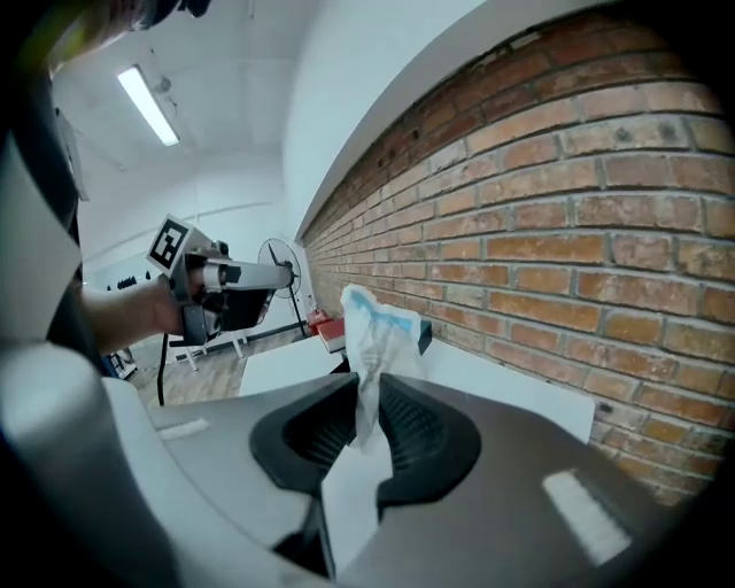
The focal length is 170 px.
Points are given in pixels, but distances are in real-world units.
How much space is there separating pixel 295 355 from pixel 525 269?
0.693m

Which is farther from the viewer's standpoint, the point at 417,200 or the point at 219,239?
the point at 219,239

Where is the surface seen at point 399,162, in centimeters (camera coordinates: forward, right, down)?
(48.3, 8.9, -41.9)

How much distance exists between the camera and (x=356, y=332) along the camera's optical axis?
11.7cm

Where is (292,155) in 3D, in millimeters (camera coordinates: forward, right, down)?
(1358, -778, -1338)

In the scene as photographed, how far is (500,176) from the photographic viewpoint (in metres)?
0.258

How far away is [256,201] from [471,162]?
3.033 meters

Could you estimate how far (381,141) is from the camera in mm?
514

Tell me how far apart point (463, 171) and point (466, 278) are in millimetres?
254

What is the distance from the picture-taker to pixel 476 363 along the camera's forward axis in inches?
14.99

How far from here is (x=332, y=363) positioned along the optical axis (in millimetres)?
496

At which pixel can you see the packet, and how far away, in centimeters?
(374, 329), 11.6 centimeters

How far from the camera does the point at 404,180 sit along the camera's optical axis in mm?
488

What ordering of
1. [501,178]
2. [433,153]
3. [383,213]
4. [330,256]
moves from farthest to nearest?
[330,256] → [383,213] → [433,153] → [501,178]

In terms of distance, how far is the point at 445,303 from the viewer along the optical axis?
1.559ft

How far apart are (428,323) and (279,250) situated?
2.199 meters

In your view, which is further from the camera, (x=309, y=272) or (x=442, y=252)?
(x=309, y=272)

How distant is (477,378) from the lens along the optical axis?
13.18 inches
